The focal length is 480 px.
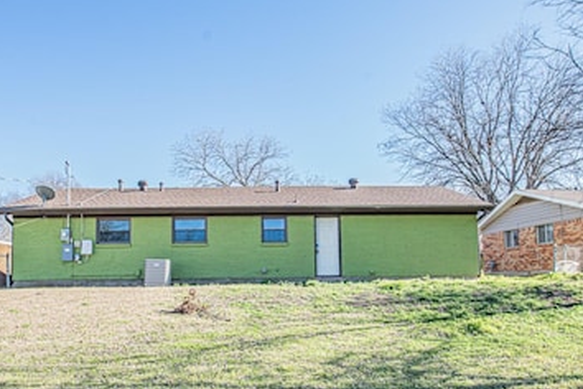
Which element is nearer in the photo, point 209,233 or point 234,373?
point 234,373

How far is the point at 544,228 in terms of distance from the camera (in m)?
20.8

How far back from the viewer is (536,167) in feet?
88.4

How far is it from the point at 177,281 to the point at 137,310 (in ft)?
19.9

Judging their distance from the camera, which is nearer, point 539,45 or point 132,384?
point 132,384

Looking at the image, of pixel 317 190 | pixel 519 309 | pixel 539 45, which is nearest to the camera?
pixel 539 45

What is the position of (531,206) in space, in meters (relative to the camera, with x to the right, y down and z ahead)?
(10.21, 0.64, 21.59)

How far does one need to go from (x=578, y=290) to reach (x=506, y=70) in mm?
21214

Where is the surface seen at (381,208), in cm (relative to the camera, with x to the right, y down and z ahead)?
(267, 49, 1489)

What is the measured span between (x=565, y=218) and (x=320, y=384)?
60.2 feet

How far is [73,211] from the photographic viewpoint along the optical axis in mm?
14001

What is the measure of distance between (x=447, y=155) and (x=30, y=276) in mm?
23567

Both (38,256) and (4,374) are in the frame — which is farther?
(38,256)

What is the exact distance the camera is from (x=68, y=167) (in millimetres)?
15094

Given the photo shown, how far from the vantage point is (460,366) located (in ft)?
15.9

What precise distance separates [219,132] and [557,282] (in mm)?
25585

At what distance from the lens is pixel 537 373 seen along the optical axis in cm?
462

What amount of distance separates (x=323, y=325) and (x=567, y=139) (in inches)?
149

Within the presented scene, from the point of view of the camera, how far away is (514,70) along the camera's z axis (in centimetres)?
2652

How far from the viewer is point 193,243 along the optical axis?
14.5 meters

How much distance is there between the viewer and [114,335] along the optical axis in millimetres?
6122

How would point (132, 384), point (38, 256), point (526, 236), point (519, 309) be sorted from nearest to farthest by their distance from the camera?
point (132, 384) → point (519, 309) → point (38, 256) → point (526, 236)

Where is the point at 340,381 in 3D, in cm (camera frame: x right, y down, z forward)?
(43, 170, 424)
